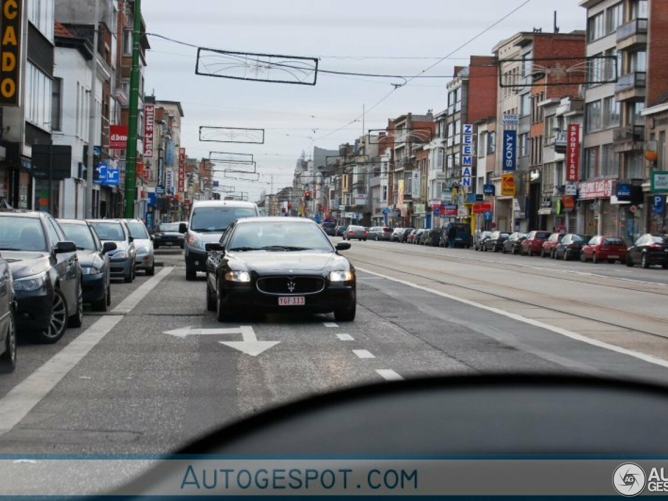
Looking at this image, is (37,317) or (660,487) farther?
(37,317)

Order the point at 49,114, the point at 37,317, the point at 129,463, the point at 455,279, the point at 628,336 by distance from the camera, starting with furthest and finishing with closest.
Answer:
the point at 49,114 > the point at 455,279 > the point at 628,336 > the point at 37,317 > the point at 129,463

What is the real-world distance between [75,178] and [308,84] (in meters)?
23.4

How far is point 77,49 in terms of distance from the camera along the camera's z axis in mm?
52393

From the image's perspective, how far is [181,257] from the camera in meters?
40.3

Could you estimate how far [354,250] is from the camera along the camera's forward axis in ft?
178

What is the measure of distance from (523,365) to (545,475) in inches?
340

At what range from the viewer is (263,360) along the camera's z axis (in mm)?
10196

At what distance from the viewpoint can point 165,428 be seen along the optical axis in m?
6.60

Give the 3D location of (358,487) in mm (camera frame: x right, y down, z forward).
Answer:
(34, 323, 1423)

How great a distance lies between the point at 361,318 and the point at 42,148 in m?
14.3

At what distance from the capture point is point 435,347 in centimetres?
1140

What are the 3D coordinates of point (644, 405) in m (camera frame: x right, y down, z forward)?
(0.44, 0.22, 1.49)

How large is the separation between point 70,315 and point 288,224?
4097mm

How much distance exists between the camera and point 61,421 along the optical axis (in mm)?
6887

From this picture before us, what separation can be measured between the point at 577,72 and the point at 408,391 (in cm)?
8003

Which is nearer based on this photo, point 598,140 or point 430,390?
point 430,390

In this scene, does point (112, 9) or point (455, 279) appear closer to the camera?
point (455, 279)

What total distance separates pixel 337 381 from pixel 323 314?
21.9 feet

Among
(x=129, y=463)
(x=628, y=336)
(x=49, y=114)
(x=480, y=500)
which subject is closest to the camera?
(x=480, y=500)

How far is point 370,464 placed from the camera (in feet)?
4.70

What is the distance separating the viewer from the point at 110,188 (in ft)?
228

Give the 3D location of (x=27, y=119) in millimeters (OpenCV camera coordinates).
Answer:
(-11317, -4853, 38566)
